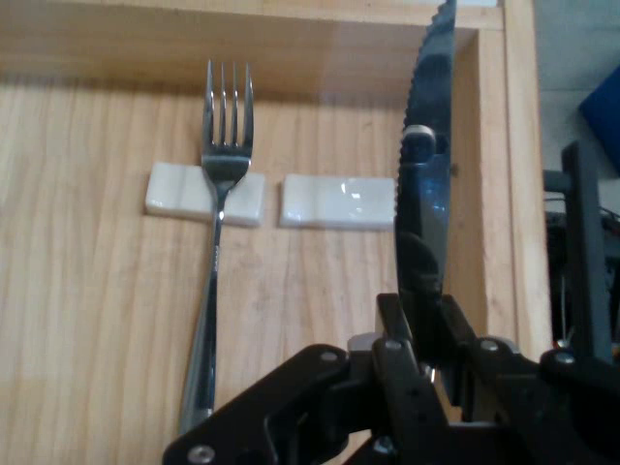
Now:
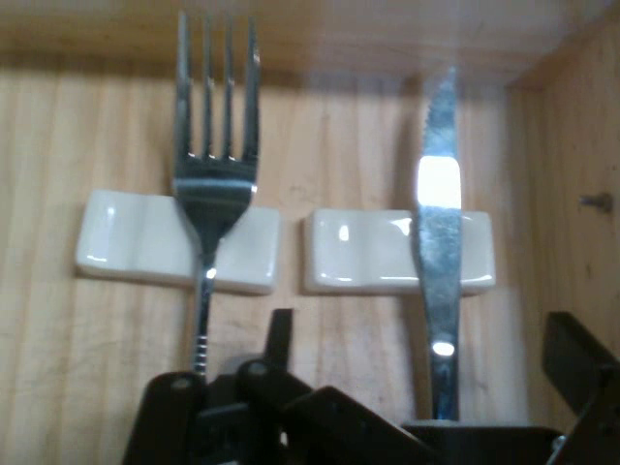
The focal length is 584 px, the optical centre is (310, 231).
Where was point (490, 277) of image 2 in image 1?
[392, 218]
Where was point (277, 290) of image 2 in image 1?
[263, 224]
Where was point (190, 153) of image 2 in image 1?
[212, 141]
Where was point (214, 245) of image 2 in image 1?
[224, 196]
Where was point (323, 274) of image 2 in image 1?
[289, 214]
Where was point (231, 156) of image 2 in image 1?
[236, 143]
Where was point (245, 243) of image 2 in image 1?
[243, 195]
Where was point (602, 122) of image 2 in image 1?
[457, 122]
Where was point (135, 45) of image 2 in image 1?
[180, 76]
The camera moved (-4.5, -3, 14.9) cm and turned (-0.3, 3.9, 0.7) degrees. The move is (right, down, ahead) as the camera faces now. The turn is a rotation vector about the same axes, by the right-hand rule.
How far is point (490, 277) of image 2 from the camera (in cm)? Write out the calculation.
In image 1: (392, 218)
Lens distortion: small
With the camera's turn undone = (392, 218) rotated by (0.3, -3.9, -0.7) degrees = (352, 214)
Shift in x = 352 − 490 = -138 px
Pixels from centre = 352 − 310 = 42 px
Depth = (focal length × move right − pixels from centre × move ahead) / shift = (584 × (-4.5) − 42 × 14.9) / (-138) = (-2628 − 625.8) / (-138) = -3253.8 / (-138) = 23.6 cm
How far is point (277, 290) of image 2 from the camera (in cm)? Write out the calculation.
In image 1: (263, 224)
Lens distortion: small
With the camera's turn undone = (263, 224) rotated by (0.3, -3.9, -0.7) degrees = (223, 222)
Shift in y = 222 − 290 = -68 px
Pixels from centre = 222 − 231 = -9 px
Depth = (focal length × move down − pixels from centre × move ahead) / shift = (584 × (-3) − (-9) × 14.9) / (-68) = (-1752 − (-134.1)) / (-68) = -1617.9 / (-68) = 23.8 cm
